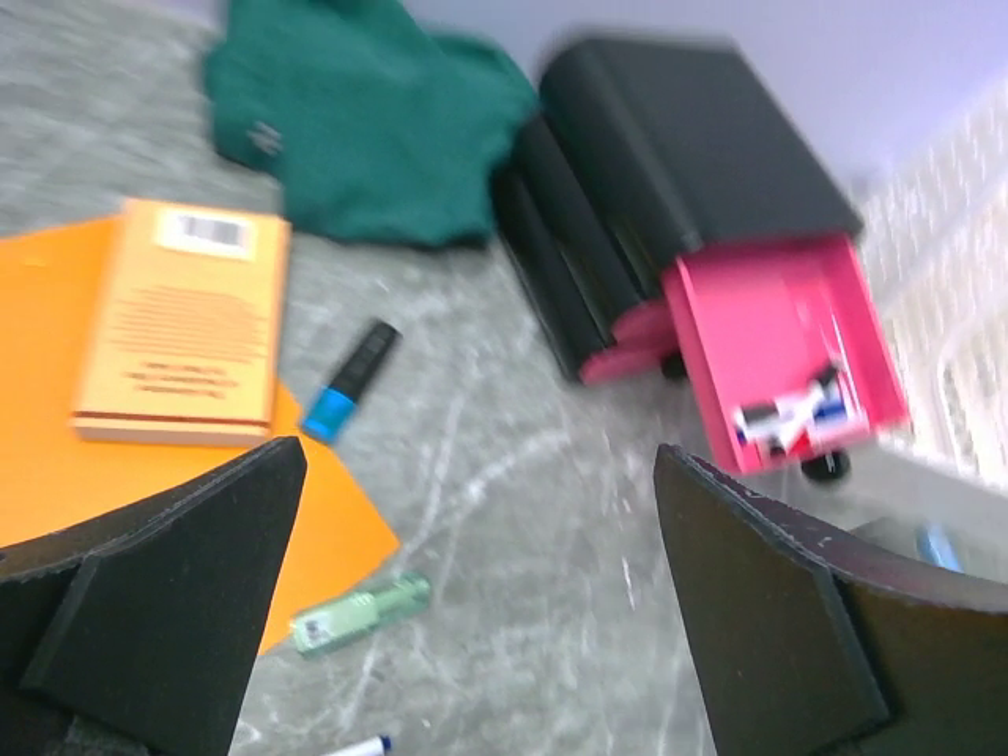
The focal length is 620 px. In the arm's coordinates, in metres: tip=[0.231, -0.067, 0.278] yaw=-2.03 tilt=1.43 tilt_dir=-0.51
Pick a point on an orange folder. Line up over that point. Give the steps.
Orange folder: at (60, 479)
Spot straight below the gripper: (343, 624)
Error right in the picture ~ -0.171 m
Error up in the picture ~ 0.067 m
Picture right, in the arm's axes = (cos(yaw), sin(yaw)) = (cos(-2.03), sin(-2.03)) = (-0.443, -0.896)
Picture up, in the arm's axes = (-sin(yaw), cos(yaw)) = (0.896, -0.443)
Move = error right * picture right + error up * picture up = -0.171 * (-0.443, -0.896) + 0.067 * (0.896, -0.443) = (0.136, 0.124) m
Target = tip + move = (0.231, -0.067) + (0.136, 0.124) = (0.367, 0.057) m
Distance to move = sqrt(0.136**2 + 0.124**2) = 0.184 m
Lined up to begin with (within 0.02 m)? 0.184 >= 0.02, so no
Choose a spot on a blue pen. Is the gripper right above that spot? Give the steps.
Blue pen: at (337, 400)
Spot straight below the gripper: (343, 624)
Error right in the picture ~ -0.025 m
Error up in the picture ~ 0.141 m
Picture right, in the arm's axes = (cos(yaw), sin(yaw)) = (cos(-2.03), sin(-2.03)) = (-0.443, -0.896)
Picture up, in the arm's axes = (-sin(yaw), cos(yaw)) = (0.896, -0.443)
Move = error right * picture right + error up * picture up = -0.025 * (-0.443, -0.896) + 0.141 * (0.896, -0.443) = (0.137, -0.040) m
Target = tip + move = (0.231, -0.067) + (0.137, -0.040) = (0.368, -0.107) m
Distance to move = sqrt(0.137**2 + (-0.040)**2) = 0.143 m
Lined up (within 0.02 m)? 0.143 >= 0.02, so no
